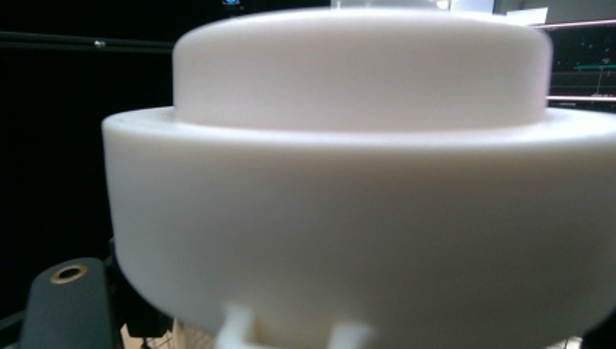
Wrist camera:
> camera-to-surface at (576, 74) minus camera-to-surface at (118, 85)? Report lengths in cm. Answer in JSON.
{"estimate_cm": 49.4}
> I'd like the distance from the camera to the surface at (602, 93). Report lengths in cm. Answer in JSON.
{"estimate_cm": 144.2}
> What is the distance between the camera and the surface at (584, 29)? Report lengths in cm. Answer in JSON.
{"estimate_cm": 142.1}
